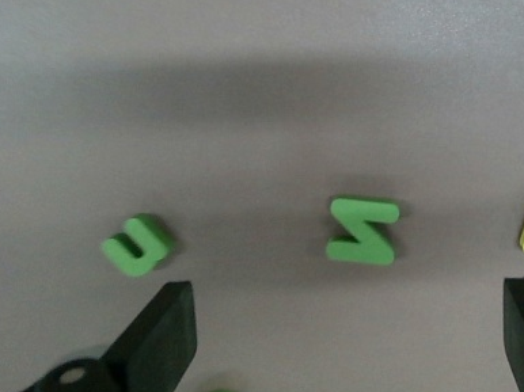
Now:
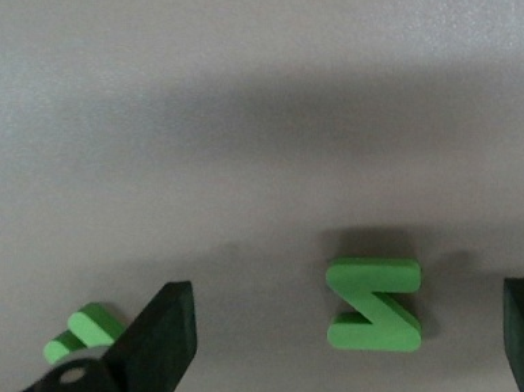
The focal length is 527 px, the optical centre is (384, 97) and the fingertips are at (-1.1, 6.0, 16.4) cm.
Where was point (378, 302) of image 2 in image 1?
[366, 228]
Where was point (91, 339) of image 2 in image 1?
[142, 240]
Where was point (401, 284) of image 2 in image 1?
[384, 216]
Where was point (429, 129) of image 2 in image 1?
[412, 107]
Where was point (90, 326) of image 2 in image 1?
[142, 229]
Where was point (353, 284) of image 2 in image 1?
[349, 214]
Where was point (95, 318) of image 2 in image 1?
[146, 224]
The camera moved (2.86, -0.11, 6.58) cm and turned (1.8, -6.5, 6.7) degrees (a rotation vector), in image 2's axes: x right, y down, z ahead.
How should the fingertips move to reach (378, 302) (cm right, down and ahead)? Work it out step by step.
In image 1: (366, 228)
Lens distortion: small
With the camera's turn undone = (366, 228) rotated by (-1.8, 6.5, -6.7) degrees = (442, 244)
Parallax in x = 442 - 378 = 64 px
Pixels from centre = 442 - 384 = 58 px
Depth = (focal length * move right - pixels from centre * move ahead) / parallax = (527 * 2.86 - 58 * 6.58) / 64 = (1507.22 - 381.64) / 64 = 1125.58 / 64 = 17.6 cm
Right of the camera = (x - centre x) * depth / focal length = (378 - 384) * 17.6 / 527 = -0.2 cm
Down from the camera = (y - centre y) * depth / focal length = (302 - 97) * 17.6 / 527 = 6.8 cm
Offset = (right, down, depth) - fingertips = (-0.2, 6.8, 17.6) - (-1.1, 6.0, 16.4) = (0.9, 0.8, 1.2) cm
Would the fingertips close on that exact spot? maybe
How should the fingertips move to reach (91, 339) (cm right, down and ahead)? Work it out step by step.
In image 1: (142, 240)
Lens distortion: small
With the camera's turn undone = (142, 240) rotated by (-1.8, 6.5, -6.7) degrees = (227, 275)
Parallax in x = 227 - 91 = 136 px
Pixels from centre = 227 - 384 = -157 px
Depth = (focal length * move right - pixels from centre * move ahead) / parallax = (527 * 2.86 - (-157) * 6.58) / 136 = (1507.22 - (-1033.06)) / 136 = 2540.28 / 136 = 18.7 cm
Right of the camera: about -10.5 cm
Down from the camera: about 8.7 cm
Offset = (right, down, depth) - fingertips = (-10.5, 8.7, 18.7) - (-1.1, 6.0, 16.4) = (-9.4, 2.7, 2.3) cm
Would the fingertips close on that exact spot? no
